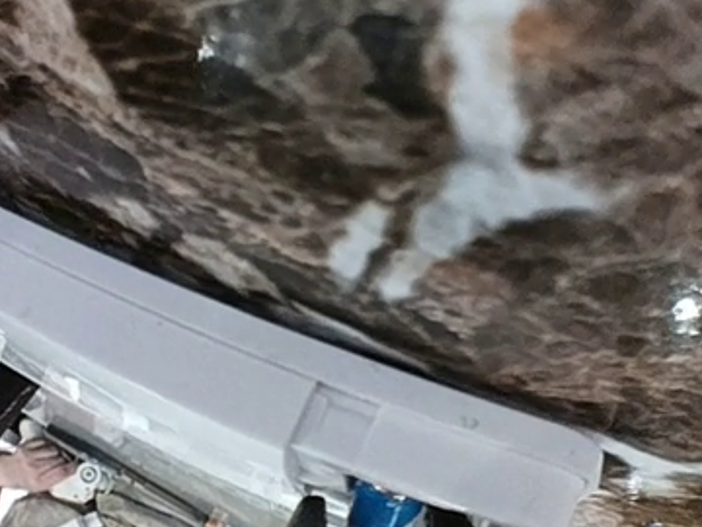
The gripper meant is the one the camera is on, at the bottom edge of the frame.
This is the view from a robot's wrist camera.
vertical distance from gripper axis to the blue battery (end-effector frame)?

Up by 4 millimeters.

How far away does the blue battery sit from the point where this was shot?

90 millimeters.

